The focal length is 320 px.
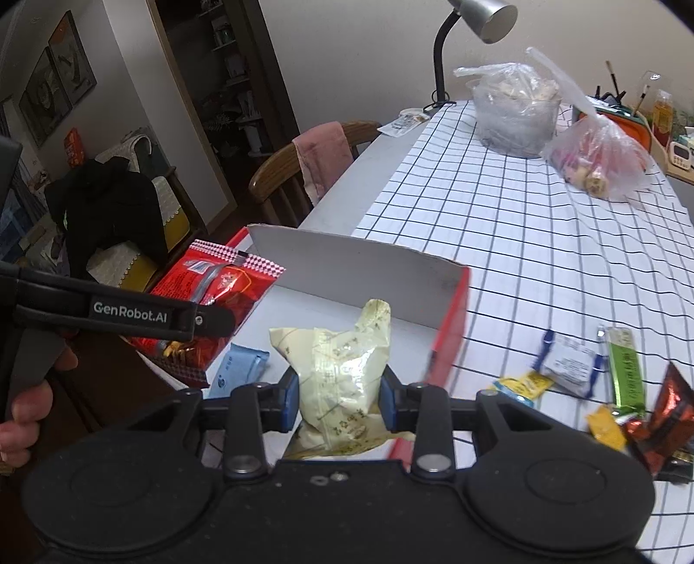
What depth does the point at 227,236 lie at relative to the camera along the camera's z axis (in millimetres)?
2025

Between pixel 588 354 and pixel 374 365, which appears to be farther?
pixel 588 354

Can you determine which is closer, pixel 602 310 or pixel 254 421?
pixel 254 421

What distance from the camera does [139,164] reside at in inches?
59.82

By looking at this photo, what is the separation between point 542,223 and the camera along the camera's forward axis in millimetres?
438

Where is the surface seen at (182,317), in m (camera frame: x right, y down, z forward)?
(-0.071, 0.010, 0.133)

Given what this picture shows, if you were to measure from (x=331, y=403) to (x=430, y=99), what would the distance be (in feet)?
3.597

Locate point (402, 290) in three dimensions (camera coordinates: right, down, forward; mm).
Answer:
(66, -6, 341)

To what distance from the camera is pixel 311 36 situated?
0.879 m

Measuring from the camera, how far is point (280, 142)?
2.652 metres

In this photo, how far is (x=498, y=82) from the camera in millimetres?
536

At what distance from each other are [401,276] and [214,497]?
29.8cm

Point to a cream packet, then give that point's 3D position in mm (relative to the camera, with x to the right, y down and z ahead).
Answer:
(342,372), at (0, 30, 124)

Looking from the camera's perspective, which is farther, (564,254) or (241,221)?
(241,221)

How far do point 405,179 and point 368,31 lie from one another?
0.680m

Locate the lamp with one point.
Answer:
(472, 26)

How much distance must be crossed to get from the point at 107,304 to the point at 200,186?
217.4 cm

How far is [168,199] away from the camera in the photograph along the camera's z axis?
164.2cm

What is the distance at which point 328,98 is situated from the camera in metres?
1.067

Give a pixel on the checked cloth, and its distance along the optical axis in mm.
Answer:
(520, 242), 421 mm
